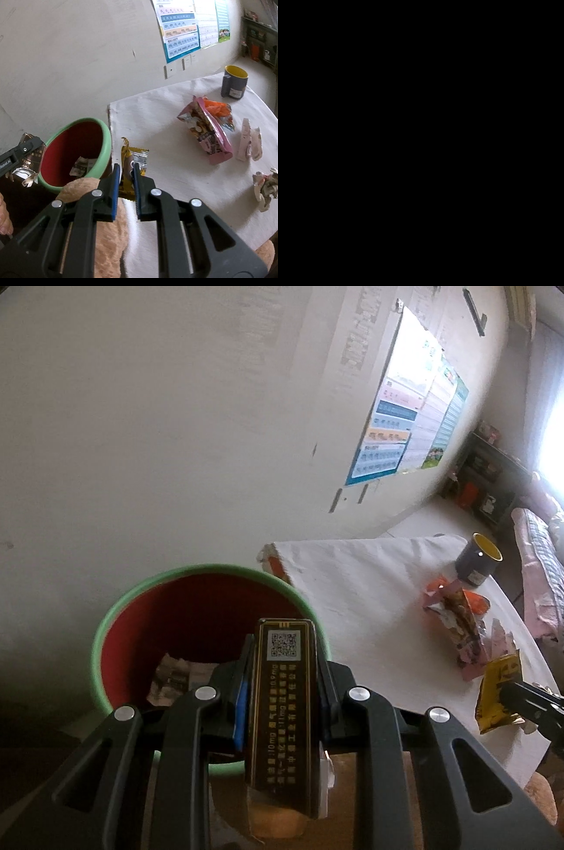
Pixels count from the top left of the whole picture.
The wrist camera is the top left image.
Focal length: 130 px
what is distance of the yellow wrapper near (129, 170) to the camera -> 119 millimetres
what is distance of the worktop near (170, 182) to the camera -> 247 millimetres
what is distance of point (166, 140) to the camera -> 305 millimetres
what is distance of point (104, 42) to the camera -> 398 millimetres
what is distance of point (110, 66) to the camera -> 480 millimetres
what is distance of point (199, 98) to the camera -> 265 millimetres
